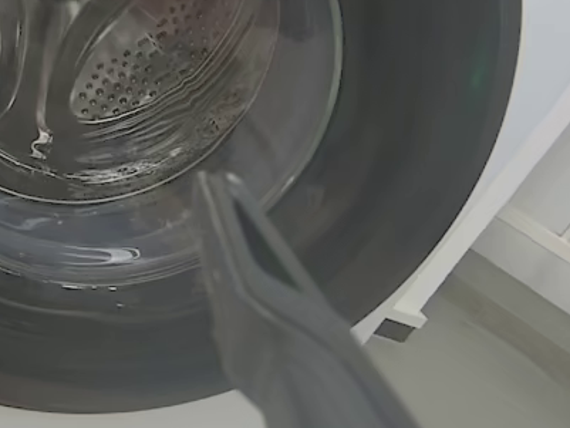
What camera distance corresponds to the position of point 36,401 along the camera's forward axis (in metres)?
0.50

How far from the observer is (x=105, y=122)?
50.7cm

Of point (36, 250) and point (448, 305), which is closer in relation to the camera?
point (36, 250)

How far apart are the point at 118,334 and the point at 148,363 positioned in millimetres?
31

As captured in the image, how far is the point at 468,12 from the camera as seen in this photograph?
1.444 feet

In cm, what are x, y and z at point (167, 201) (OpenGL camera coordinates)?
(-9.0, 0.9, -54.2)

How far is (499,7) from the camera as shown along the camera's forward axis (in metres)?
0.44

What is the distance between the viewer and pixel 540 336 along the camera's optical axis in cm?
185.5

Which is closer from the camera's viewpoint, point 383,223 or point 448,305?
point 383,223

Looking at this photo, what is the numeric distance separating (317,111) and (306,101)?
0.01 metres

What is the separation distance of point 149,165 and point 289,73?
0.414ft

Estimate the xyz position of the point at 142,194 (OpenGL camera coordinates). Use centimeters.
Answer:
(-10.8, 1.5, -53.8)

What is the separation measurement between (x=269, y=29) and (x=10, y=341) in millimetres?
286

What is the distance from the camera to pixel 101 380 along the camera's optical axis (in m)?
0.51

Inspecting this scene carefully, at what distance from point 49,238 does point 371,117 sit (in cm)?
24.4

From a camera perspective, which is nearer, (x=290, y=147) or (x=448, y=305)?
(x=290, y=147)

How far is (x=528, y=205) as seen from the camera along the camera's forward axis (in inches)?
75.44

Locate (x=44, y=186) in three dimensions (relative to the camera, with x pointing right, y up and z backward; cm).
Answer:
(-18.1, 1.9, -51.2)

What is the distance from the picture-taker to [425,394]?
141.6 centimetres

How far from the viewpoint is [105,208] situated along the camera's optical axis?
0.53 meters

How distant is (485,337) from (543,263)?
29.3cm
